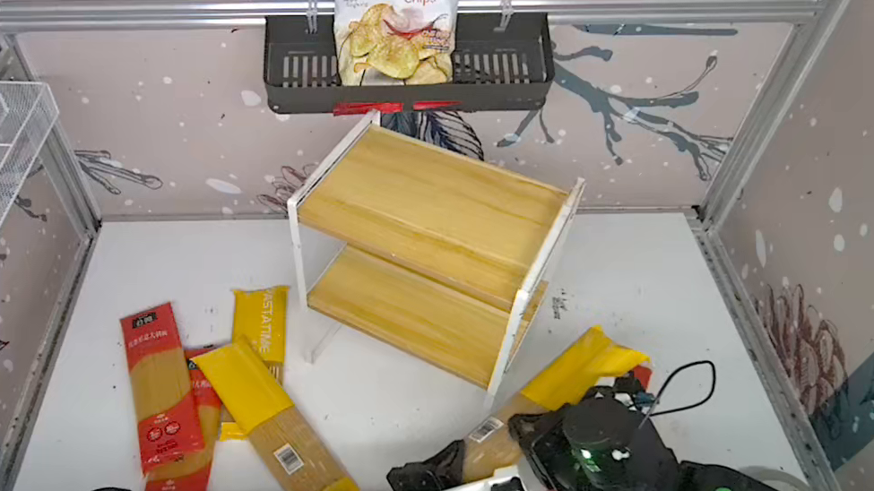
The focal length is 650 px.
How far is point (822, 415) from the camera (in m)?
0.983
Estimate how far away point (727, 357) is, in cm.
105.8
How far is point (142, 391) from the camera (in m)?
0.972
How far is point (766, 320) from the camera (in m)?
1.115
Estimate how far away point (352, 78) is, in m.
0.897
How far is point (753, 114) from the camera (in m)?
1.102
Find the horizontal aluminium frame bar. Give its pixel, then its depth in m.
(462, 4), 0.891 m
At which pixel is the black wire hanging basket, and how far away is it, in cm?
(494, 67), 108.5 cm
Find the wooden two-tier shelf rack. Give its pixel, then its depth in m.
(435, 254), 0.737 m
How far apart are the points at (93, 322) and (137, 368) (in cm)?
14.6
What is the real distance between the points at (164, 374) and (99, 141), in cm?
45.1
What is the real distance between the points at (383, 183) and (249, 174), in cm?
46.5
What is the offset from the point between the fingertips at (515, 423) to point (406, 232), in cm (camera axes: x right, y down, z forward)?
-12.8, -22.3, -0.2
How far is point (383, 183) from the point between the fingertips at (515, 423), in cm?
33.1
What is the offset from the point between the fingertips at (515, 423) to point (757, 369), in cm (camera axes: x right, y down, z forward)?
44.3, -2.2, 27.0
